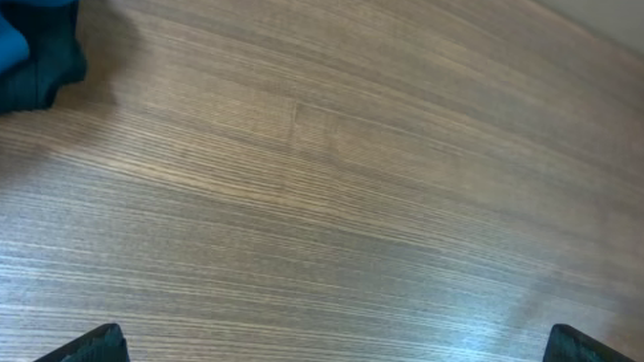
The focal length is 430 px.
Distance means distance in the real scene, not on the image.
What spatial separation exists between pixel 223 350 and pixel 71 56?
0.666 feet

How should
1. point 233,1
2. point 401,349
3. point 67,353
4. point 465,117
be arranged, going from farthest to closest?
point 465,117, point 233,1, point 401,349, point 67,353

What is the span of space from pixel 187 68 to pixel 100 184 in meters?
0.11

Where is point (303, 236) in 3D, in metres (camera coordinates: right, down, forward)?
(-0.014, 0.043, 0.329)

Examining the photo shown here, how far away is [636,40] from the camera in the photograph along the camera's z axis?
61.7 cm

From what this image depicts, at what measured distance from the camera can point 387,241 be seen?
0.35m

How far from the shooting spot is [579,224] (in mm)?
453

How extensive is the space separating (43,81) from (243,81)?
0.15m

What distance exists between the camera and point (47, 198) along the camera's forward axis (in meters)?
0.27

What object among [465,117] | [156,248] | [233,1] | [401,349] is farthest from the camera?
[465,117]

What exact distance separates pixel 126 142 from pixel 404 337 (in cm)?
25.1

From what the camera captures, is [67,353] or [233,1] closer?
[67,353]

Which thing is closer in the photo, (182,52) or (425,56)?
(182,52)

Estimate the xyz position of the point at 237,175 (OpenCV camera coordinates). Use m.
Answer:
(-0.063, -0.004, 0.326)

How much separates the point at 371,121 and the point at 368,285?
0.15 metres

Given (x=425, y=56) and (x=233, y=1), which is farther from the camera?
(x=425, y=56)

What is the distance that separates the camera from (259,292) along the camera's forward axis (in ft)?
0.99

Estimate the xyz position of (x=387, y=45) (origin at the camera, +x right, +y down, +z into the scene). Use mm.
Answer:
(66, -136, 435)

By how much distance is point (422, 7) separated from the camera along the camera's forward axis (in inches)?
18.77

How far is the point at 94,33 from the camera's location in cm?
32.4

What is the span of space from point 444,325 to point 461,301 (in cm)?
2.8

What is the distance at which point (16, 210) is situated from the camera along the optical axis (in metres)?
0.27

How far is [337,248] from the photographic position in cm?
33.6
